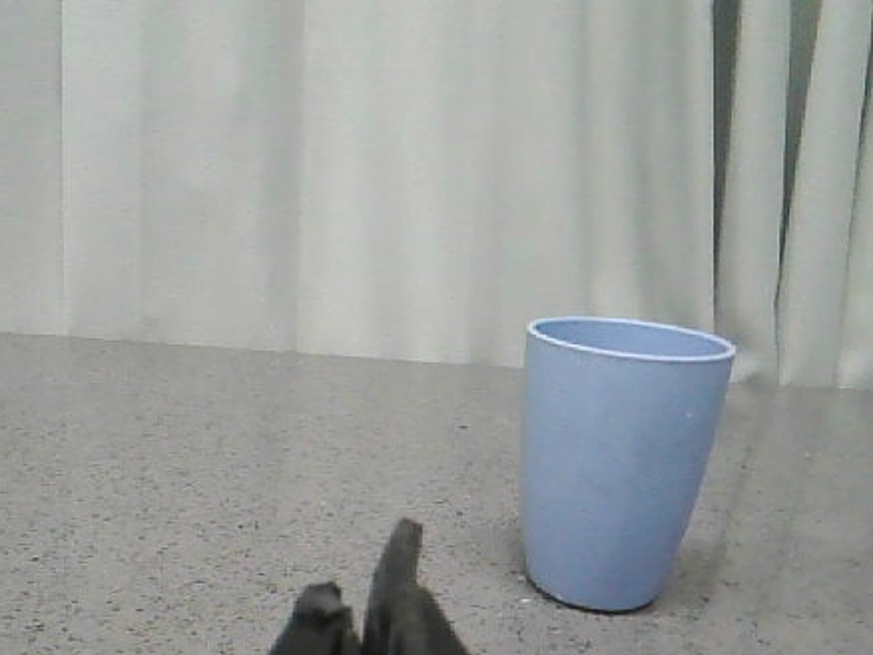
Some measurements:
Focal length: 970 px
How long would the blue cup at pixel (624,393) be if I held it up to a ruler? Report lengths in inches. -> about 4.8 inches
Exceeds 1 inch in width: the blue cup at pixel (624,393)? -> yes
